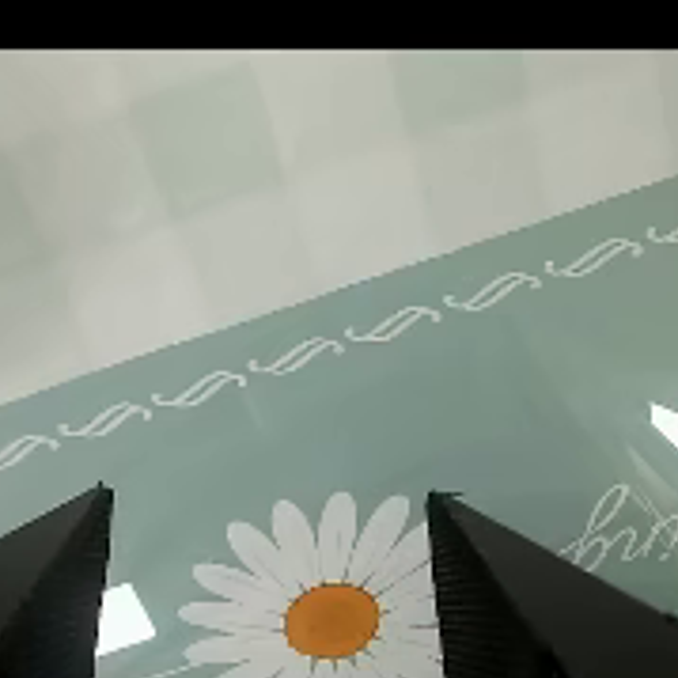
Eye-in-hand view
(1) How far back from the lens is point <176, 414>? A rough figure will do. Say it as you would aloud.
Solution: thirty-one centimetres
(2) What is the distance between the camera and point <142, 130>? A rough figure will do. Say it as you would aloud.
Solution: twenty-seven centimetres
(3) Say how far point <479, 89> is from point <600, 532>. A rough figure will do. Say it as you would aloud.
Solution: seventeen centimetres
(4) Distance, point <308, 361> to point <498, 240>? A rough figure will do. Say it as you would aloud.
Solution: seven centimetres
